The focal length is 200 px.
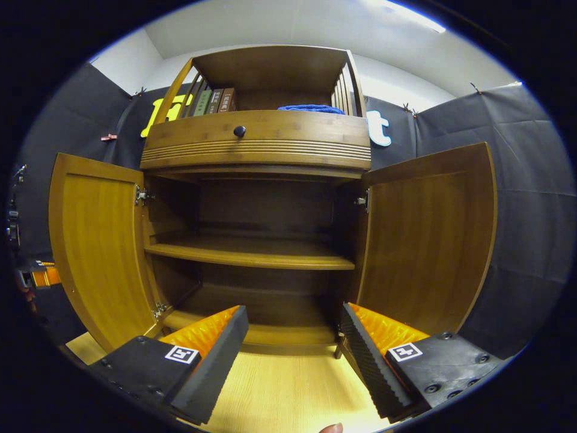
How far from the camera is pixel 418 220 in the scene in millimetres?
228

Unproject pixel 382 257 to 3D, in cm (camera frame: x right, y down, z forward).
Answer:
(17.2, 8.5, 31.6)

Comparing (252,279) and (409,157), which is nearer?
(252,279)

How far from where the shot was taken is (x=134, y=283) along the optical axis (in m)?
0.33

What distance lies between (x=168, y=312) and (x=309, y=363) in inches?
18.98

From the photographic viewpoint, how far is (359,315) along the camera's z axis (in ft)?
0.38

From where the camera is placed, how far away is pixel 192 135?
0.36 m

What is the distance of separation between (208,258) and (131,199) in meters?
0.25

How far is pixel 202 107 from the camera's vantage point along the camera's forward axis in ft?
1.90

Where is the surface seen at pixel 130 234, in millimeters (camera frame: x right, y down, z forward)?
(-366, 43, 332)

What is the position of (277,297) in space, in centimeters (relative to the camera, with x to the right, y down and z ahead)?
(-4.9, 39.0, 75.4)

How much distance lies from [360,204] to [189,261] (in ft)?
2.15

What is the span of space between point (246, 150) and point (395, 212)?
316 millimetres

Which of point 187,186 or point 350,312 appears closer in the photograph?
point 350,312

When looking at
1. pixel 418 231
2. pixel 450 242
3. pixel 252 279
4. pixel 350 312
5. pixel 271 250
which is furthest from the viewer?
pixel 252 279

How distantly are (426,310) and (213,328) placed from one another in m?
0.25

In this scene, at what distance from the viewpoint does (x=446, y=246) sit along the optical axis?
0.17 meters

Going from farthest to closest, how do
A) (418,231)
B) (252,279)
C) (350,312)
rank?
(252,279)
(418,231)
(350,312)

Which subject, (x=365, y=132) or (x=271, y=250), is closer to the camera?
(x=365, y=132)

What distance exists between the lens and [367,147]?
1.266ft

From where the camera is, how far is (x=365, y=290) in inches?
14.36

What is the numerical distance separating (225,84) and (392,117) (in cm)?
110.2

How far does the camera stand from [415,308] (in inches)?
7.91
